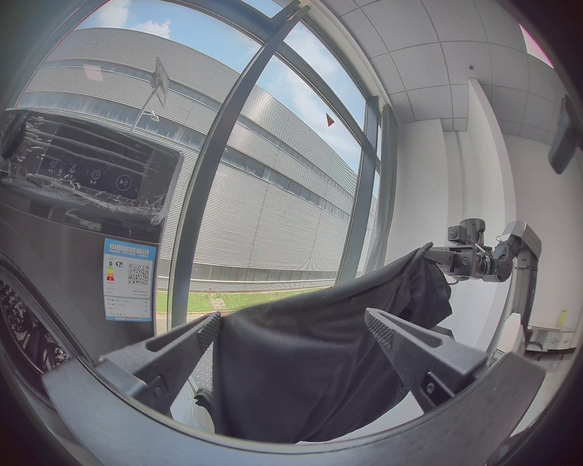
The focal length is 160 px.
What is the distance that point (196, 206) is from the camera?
0.508 m

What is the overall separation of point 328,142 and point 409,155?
1454 mm

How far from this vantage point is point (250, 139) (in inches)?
27.94

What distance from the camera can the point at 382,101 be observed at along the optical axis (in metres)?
1.586

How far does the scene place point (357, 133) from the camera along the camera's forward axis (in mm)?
1321

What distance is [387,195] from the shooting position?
1592mm

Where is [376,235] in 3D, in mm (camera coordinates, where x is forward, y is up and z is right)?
(1539, -28, 911)

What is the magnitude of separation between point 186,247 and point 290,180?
67.2 centimetres

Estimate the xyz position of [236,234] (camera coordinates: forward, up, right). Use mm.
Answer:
(751, -7, -261)

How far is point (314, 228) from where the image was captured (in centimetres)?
111.3

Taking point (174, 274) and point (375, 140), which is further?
point (375, 140)

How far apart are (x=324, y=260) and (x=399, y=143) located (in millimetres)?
2049

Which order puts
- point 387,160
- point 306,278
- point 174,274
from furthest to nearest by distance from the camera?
1. point 387,160
2. point 306,278
3. point 174,274

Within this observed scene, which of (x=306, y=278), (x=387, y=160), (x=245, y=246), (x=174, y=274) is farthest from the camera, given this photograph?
(x=387, y=160)

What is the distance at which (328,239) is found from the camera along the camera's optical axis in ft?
4.073

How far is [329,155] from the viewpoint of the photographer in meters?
1.130

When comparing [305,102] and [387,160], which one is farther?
[387,160]

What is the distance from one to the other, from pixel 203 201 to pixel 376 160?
1747 millimetres

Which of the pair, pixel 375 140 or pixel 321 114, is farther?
pixel 375 140

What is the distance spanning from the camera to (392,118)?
5.510 feet

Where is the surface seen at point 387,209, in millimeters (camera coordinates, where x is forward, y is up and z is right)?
(1570, 261, 1069)

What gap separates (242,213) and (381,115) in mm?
2334

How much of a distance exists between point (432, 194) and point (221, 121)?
2.132 metres
